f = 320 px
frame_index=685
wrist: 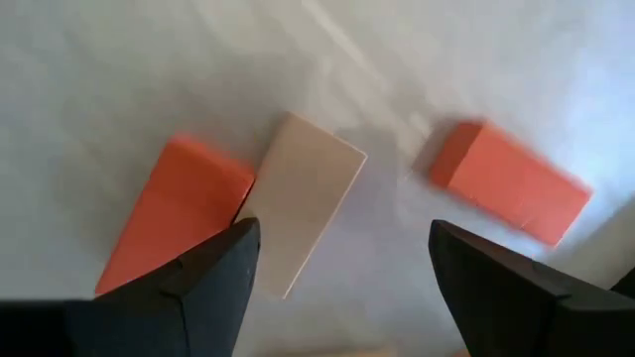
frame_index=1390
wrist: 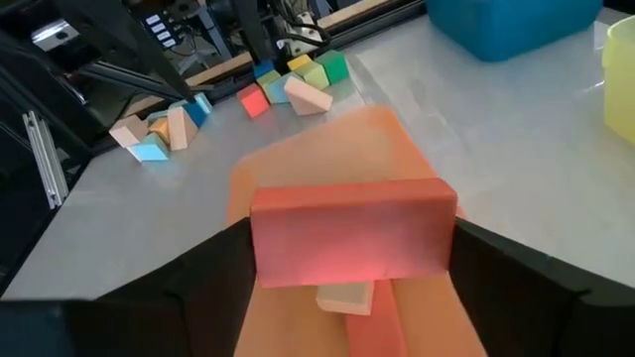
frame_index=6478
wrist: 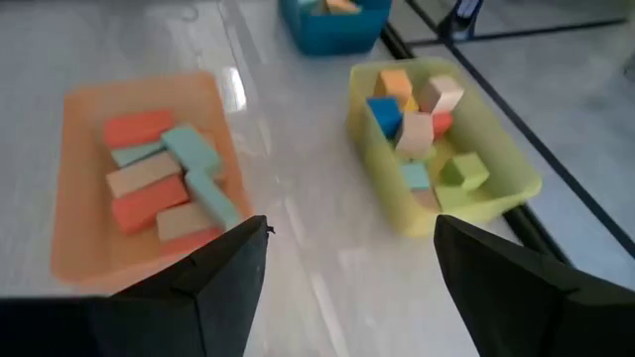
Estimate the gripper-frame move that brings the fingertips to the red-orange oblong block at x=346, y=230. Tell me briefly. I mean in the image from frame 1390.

About 0.2 cm left, 0.9 cm up and 1.2 cm back.

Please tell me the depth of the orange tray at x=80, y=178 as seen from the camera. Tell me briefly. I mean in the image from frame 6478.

That's 25.4 cm.

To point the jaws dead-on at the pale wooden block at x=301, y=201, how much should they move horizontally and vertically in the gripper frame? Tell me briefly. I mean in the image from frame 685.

Roughly 1.6 cm left and 0.9 cm up.

